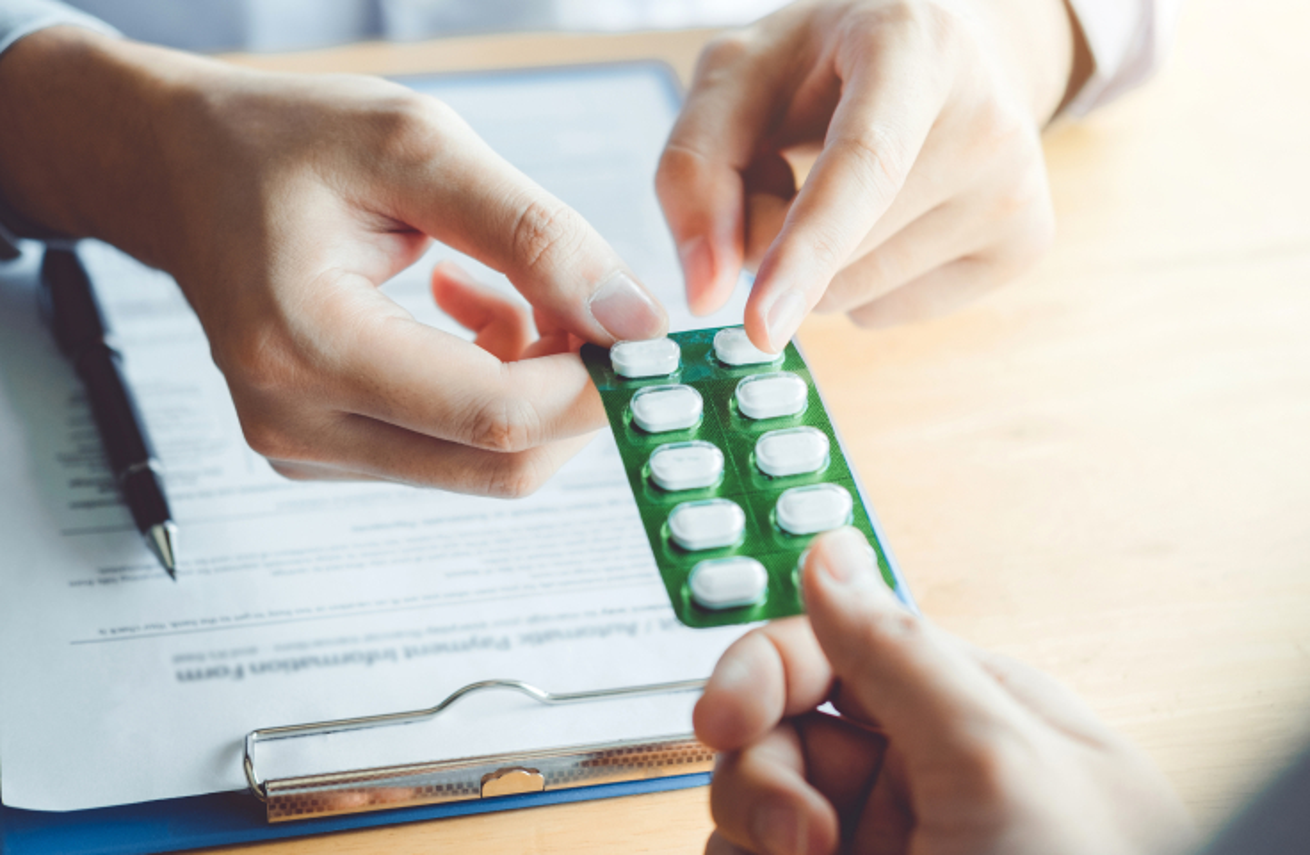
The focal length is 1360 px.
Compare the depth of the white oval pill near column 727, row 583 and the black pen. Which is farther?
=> Of the pair the white oval pill near column 727, row 583 and the black pen, the one farther out is the black pen.
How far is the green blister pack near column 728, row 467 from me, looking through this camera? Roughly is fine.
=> The camera sees the green blister pack near column 728, row 467 at a depth of 35 cm.
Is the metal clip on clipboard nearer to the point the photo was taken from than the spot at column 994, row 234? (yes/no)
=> yes
